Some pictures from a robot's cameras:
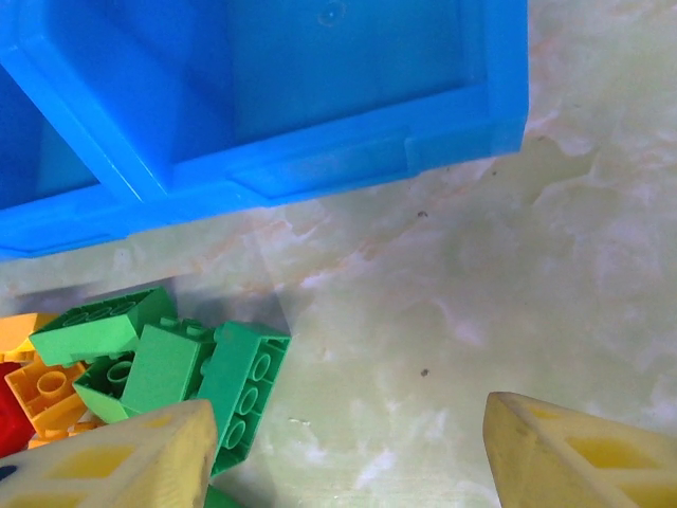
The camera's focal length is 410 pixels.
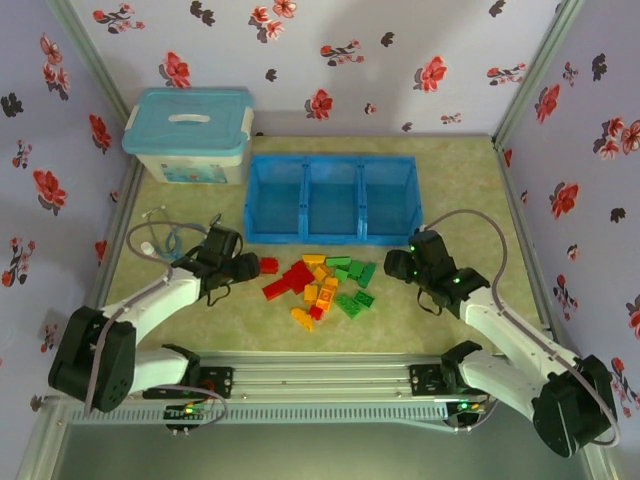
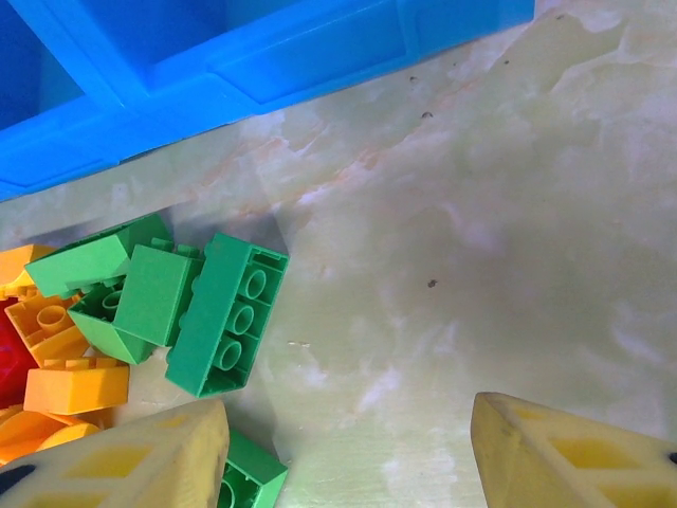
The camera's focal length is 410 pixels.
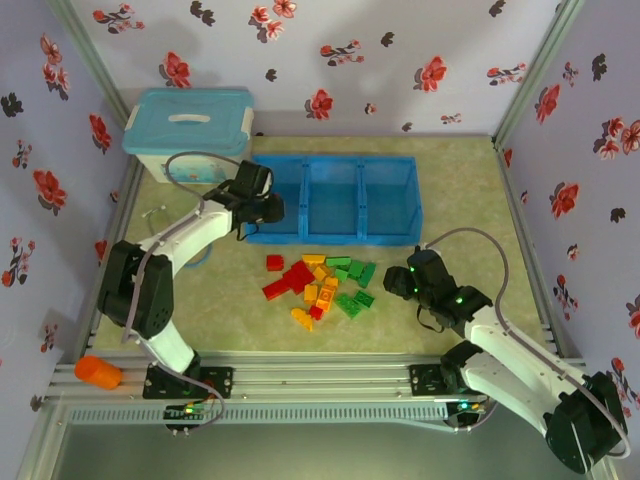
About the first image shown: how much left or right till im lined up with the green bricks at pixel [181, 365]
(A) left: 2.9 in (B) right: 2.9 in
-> A
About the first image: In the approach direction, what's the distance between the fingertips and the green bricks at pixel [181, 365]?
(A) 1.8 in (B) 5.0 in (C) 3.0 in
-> C
